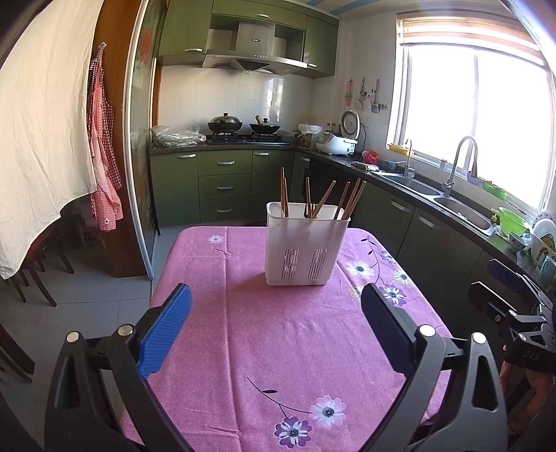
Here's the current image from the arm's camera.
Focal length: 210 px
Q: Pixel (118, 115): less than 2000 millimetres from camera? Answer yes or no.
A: yes
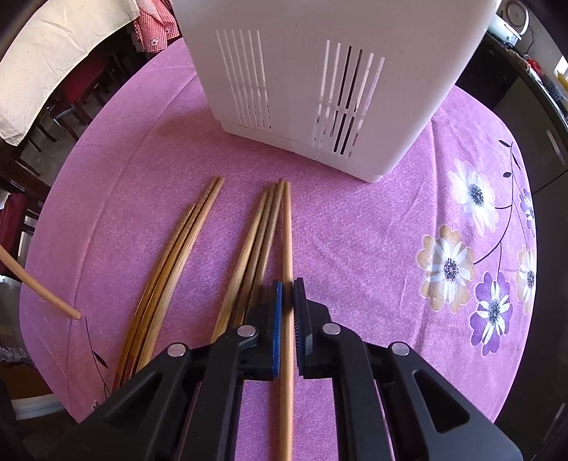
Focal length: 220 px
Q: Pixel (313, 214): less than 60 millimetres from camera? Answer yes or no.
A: no
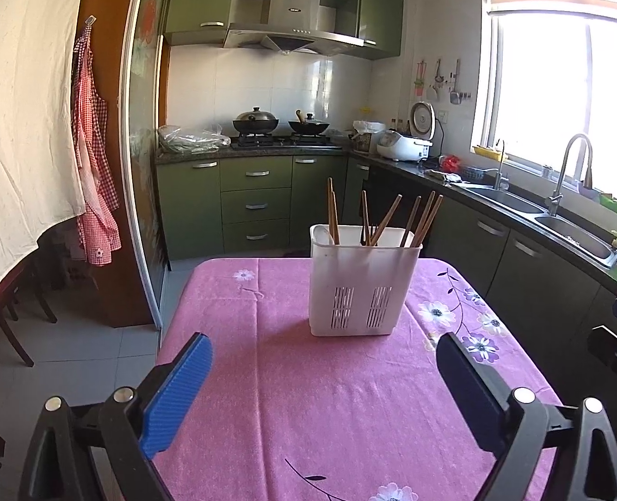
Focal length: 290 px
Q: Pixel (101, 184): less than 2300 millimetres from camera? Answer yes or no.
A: yes
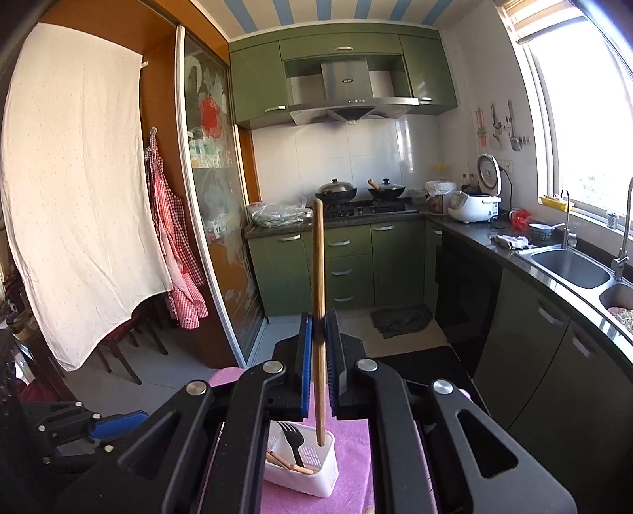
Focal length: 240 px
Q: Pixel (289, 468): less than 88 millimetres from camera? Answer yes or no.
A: no
